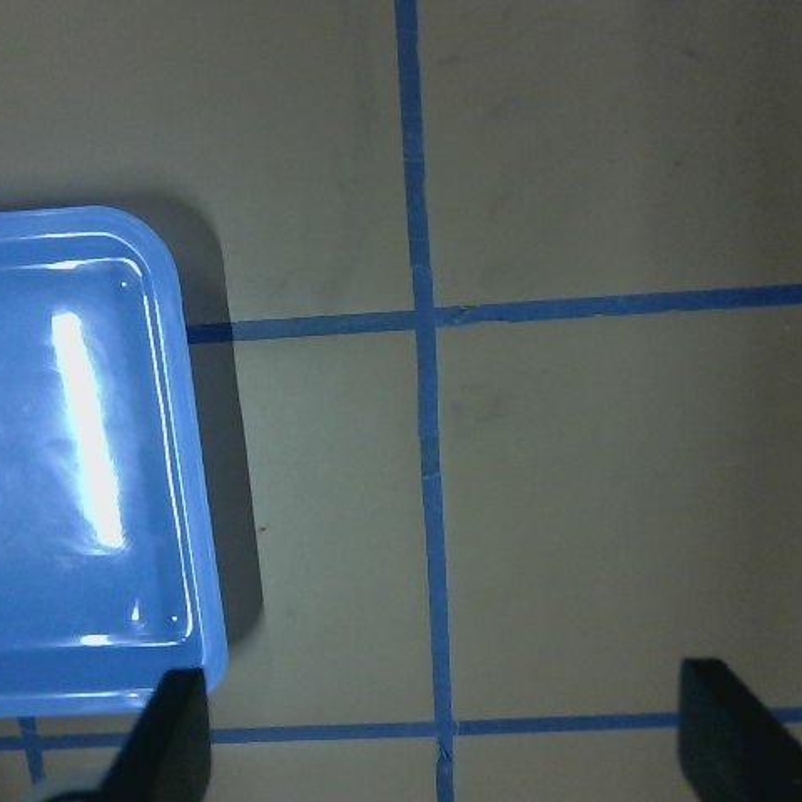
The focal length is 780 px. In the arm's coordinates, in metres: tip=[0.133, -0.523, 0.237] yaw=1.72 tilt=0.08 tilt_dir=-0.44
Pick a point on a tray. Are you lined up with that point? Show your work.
Tray: at (12, 420)
Spot straight below the gripper: (426, 425)
Offset right in the image ~ -0.219 m
Offset up in the image ~ 0.008 m
Image right, in the arm's axes = (cos(yaw), sin(yaw)) = (cos(1.72), sin(1.72)) = (-0.149, 0.989)
Image up, in the arm's axes = (-sin(yaw), cos(yaw)) = (-0.989, -0.149)
Move = offset right * image right + offset up * image up = -0.219 * (-0.149, 0.989) + 0.008 * (-0.989, -0.149) = (0.025, -0.218) m
Goal = tip + move = (0.133, -0.523) + (0.025, -0.218) = (0.158, -0.741) m
Distance to move = sqrt(0.025**2 + (-0.218)**2) = 0.219 m
Lined up (within 0.02 m)? 0.219 >= 0.02, so no
